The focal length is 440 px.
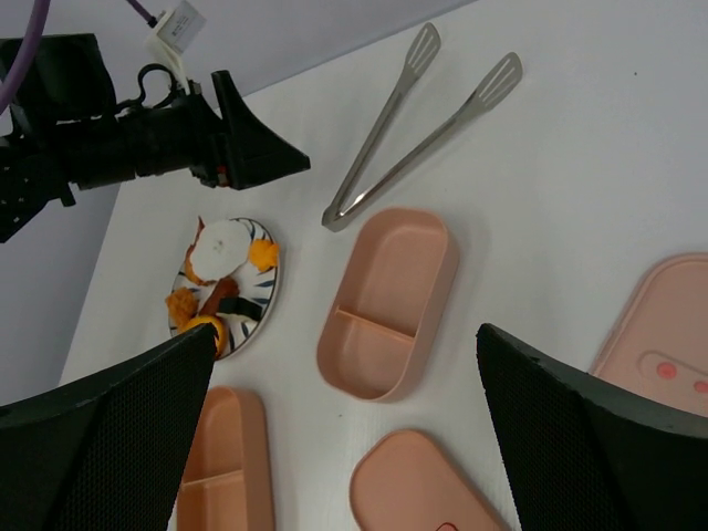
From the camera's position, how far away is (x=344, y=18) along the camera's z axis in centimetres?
58.9

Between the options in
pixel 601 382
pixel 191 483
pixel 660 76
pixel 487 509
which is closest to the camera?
pixel 601 382

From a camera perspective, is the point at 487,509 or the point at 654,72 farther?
the point at 654,72

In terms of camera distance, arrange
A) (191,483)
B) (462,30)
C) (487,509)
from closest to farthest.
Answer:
(487,509), (191,483), (462,30)

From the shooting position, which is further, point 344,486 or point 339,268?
point 339,268

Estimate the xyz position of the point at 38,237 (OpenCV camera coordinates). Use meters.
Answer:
(-0.595, -0.060, 0.807)

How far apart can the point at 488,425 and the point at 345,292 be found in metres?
0.18

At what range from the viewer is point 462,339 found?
15.71 inches

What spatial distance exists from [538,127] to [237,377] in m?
0.44

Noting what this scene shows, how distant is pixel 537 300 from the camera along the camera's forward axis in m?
0.38

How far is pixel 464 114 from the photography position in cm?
47.0

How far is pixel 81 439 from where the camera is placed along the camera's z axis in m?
0.07

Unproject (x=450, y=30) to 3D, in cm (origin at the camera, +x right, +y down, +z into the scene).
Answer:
(12.1, -29.9, 53.8)

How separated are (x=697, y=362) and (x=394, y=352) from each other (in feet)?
0.78

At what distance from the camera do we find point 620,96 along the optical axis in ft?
1.30

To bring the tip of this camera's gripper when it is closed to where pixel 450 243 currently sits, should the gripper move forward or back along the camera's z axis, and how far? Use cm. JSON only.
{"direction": "forward", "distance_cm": 25.2}

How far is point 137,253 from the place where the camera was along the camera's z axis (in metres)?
0.75

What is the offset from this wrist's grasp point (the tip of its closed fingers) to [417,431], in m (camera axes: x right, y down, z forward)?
(0.060, 0.125, 0.236)

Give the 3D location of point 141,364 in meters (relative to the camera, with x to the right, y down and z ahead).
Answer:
(-0.050, 0.022, 0.102)

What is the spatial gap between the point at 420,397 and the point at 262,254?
0.26 meters

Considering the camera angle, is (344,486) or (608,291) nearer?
(608,291)

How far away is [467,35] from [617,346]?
39.8 cm

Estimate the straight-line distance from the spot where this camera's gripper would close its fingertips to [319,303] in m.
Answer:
0.36

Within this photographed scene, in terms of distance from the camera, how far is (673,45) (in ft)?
1.27

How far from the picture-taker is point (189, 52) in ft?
2.23

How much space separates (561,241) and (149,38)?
392 mm

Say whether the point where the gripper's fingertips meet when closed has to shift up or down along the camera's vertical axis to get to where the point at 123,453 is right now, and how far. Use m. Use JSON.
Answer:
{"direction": "down", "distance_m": 0.018}
